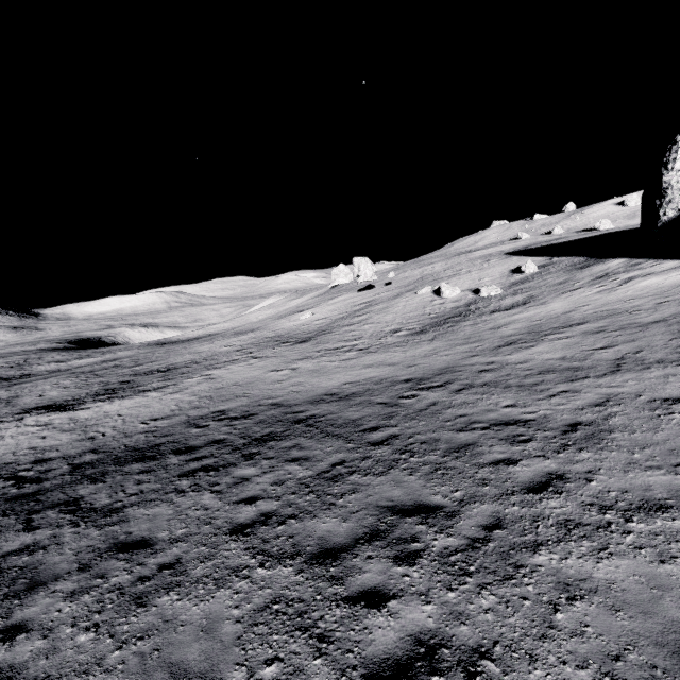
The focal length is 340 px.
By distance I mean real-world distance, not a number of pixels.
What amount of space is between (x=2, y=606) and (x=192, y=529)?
10.5 feet

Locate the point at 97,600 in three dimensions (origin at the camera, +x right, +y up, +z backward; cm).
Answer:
(-412, -443, -577)

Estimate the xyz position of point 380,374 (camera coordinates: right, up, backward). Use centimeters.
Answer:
(197, -166, -1634)

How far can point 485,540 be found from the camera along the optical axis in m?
5.34

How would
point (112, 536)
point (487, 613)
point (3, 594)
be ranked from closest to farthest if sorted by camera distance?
point (487, 613)
point (3, 594)
point (112, 536)

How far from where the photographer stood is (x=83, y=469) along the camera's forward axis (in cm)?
1236

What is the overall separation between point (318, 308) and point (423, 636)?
4924 cm

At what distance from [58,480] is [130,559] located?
7.44 meters

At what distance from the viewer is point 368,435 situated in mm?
10141

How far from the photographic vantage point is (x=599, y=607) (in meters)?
4.00

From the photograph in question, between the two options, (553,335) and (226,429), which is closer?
(226,429)

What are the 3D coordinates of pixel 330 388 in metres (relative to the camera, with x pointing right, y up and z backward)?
(-0.43, -2.30, -16.17)

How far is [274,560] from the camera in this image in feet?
19.3

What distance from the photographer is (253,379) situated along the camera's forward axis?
22141 mm

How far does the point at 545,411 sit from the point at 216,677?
882cm

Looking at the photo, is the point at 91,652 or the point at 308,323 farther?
the point at 308,323

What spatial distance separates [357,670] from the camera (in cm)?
387

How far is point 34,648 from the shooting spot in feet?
16.5

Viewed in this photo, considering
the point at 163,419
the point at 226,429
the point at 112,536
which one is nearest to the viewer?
the point at 112,536

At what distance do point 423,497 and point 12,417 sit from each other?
103 feet

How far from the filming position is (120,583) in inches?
239

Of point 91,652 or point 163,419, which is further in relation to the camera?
point 163,419

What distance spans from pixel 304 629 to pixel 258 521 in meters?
2.88
